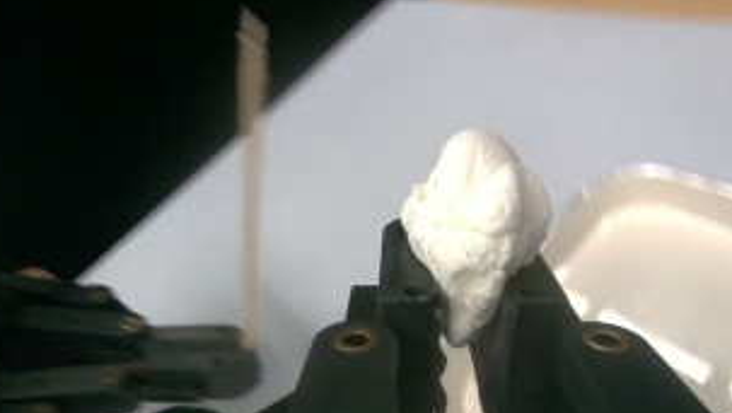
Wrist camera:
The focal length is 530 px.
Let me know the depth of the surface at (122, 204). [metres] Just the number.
0.998

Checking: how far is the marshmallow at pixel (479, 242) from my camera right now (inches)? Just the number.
3.3

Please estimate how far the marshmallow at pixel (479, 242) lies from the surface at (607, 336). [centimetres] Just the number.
2.4

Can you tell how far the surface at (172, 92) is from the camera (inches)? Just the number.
37.9

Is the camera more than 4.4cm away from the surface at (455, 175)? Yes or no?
Yes.

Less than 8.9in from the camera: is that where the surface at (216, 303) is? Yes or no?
No.

